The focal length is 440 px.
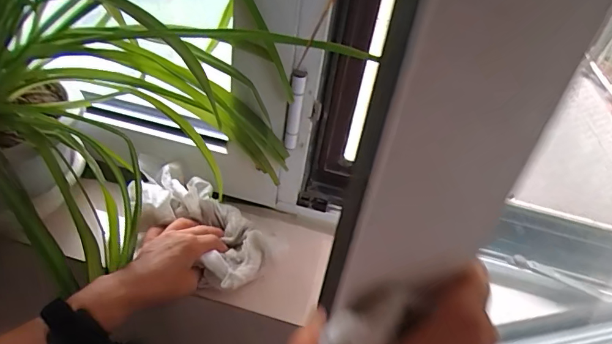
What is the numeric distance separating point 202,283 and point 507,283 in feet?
1.238

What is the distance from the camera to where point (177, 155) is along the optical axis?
58.1cm

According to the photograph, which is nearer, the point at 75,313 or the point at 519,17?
the point at 519,17

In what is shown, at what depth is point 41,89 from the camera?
1.699 ft

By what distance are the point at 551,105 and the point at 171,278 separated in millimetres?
367

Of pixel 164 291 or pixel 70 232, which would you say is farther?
pixel 70 232

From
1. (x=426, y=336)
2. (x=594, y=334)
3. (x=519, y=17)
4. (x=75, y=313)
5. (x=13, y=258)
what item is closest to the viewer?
(x=519, y=17)

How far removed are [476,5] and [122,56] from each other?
1.342 feet

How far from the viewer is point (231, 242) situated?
0.528m

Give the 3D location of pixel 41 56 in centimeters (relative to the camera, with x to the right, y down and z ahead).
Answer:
(-25.9, -11.4, 43.7)

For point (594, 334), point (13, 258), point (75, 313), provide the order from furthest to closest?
point (13, 258) → point (594, 334) → point (75, 313)

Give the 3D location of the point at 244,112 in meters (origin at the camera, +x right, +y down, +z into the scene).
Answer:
(-0.069, -0.067, 0.497)

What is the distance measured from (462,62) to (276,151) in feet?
1.243

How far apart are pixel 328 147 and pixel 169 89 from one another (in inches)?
8.85

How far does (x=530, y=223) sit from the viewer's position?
1.924 feet

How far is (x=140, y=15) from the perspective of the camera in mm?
381

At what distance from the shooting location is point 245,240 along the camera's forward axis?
0.519m

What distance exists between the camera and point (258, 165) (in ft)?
1.718

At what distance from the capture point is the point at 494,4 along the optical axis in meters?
0.128

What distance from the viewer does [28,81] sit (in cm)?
44.2

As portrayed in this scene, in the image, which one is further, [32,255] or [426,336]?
[32,255]

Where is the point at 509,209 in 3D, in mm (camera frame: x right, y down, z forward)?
(269, 50, 588)

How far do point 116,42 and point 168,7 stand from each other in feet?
0.282
